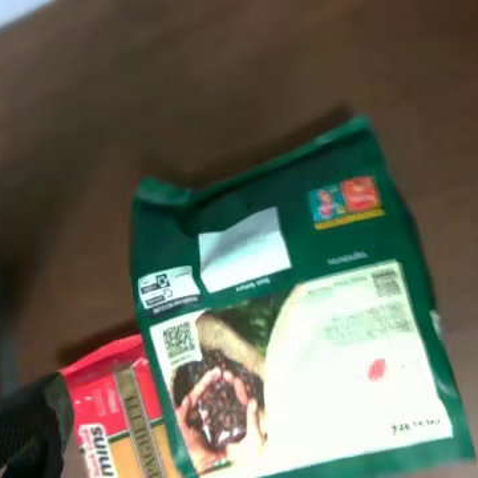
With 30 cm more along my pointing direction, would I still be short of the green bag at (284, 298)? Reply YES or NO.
NO

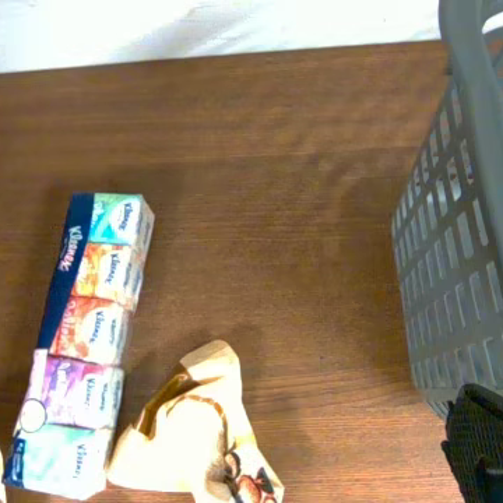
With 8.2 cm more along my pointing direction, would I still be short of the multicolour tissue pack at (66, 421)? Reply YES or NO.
YES

